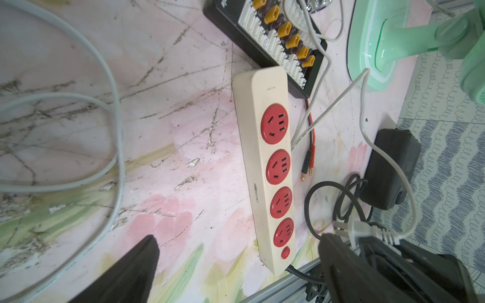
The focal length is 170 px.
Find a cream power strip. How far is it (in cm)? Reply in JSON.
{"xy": [260, 87], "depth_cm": 14.6}
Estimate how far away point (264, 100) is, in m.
0.153
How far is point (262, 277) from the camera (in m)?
0.265
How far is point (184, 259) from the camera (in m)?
0.173
